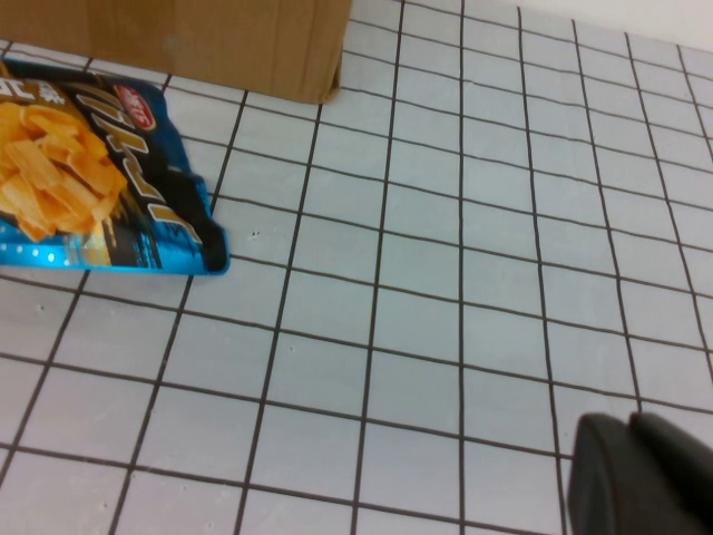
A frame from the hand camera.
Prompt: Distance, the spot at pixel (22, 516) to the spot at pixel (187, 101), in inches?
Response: approx. 10.1 in

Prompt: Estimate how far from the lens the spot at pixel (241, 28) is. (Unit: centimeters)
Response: approx. 39.2 cm

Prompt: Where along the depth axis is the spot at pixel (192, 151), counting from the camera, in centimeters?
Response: approx. 39.7 cm

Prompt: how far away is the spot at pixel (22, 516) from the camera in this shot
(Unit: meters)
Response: approx. 0.267 m

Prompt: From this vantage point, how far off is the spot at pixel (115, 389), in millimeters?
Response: approx. 305 mm

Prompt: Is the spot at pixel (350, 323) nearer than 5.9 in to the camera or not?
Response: no

